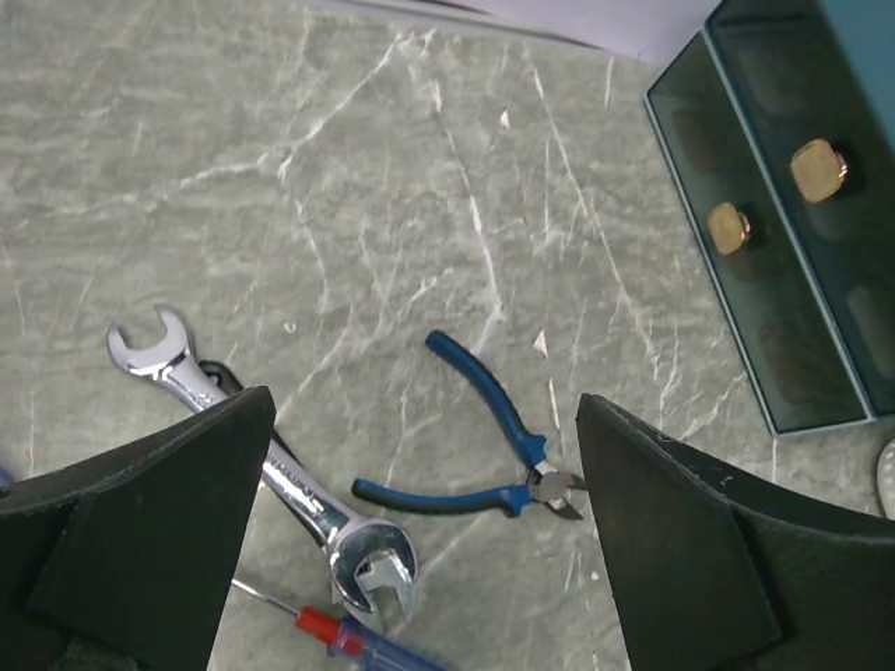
> Would the horizontal pixel coordinate of the centre be smaller than that of the teal box at (772, 111)?
Yes
> Viewing the camera frame correctly, on which side of the gripper is the blue handle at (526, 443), left or right?
Right
